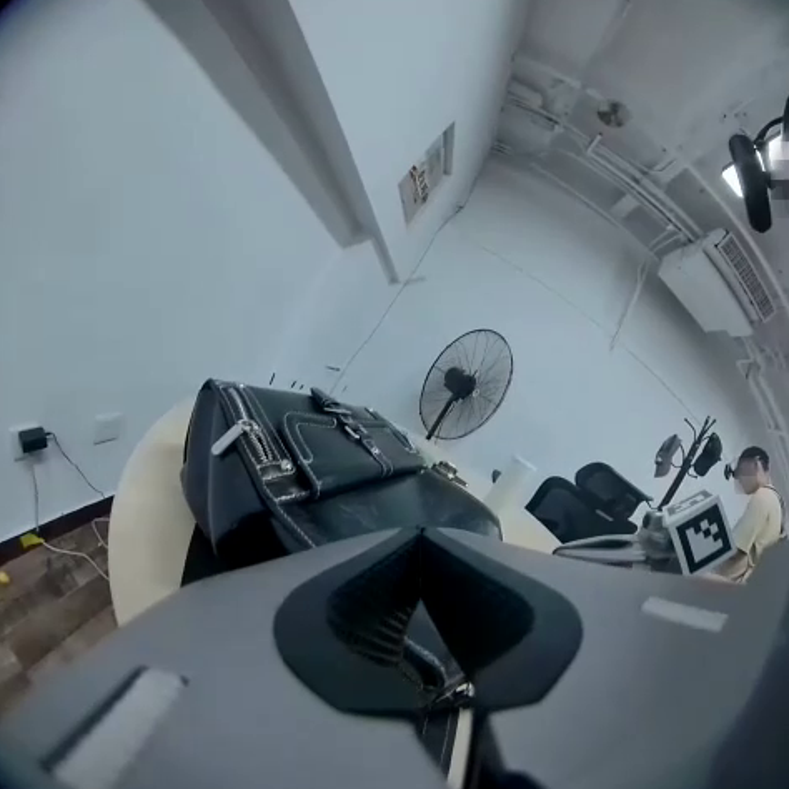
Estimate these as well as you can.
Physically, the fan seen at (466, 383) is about 29.7 inches in length.
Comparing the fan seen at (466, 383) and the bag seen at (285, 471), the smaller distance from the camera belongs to the bag.
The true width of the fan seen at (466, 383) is 19.6 inches.
